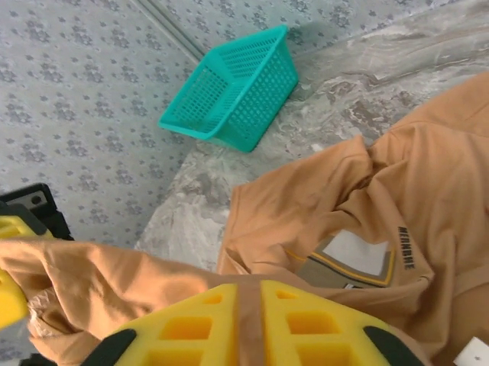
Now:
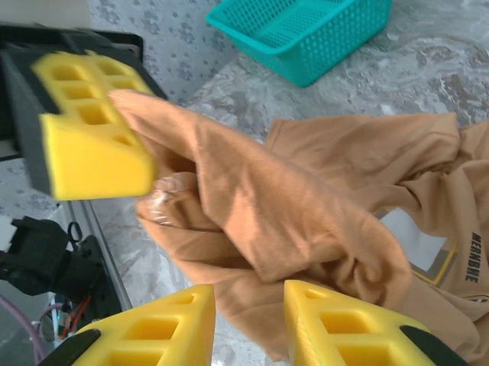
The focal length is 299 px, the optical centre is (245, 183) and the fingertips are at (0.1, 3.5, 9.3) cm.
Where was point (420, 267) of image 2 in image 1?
[373, 273]
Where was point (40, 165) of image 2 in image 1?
out of view
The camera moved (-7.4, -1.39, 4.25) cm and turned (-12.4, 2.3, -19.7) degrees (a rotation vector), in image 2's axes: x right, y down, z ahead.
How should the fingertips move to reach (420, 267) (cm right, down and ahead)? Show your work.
In image 1: (373, 273)
Lens distortion: small
Corrected for the turn = (373, 273) rotated by (12.4, -2.3, 19.7) degrees = (328, 239)
Disparity in x = 328 - 420 = -92 px
Pixels from centre = 328 - 245 = 83 px
Depth = (focal length × move right - pixels from centre × move ahead) / disparity = (299 × (-7.4) - 83 × 4.25) / (-92) = (-2212.6 - 352.75) / (-92) = -2565.35 / (-92) = 27.9 cm
Right of the camera ≈ 16.6 cm
Down from the camera ≈ 7.9 cm
From the fingertips = (right, down, depth) - fingertips = (16.6, 7.9, 27.9) - (0.1, 3.5, 9.3) = (16.5, 4.4, 18.6) cm
Would closing now pinch that exact spot? no
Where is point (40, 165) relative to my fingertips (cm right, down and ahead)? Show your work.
In image 1: out of view, so can't triangulate
Depth ≈ 11.1 cm
Right of the camera = (x - centre x) × depth / focal length = (40 - 245) × 11.1 / 299 = -7.6 cm
Down from the camera = (y - centre y) × depth / focal length = (165 - 183) × 11.1 / 299 = -0.7 cm
From the fingertips = (right, down, depth) - fingertips = (-7.6, -0.7, 11.1) - (0.1, 3.5, 9.3) = (-7.7, -4.2, 1.8) cm
Would closing now pinch that exact spot? no
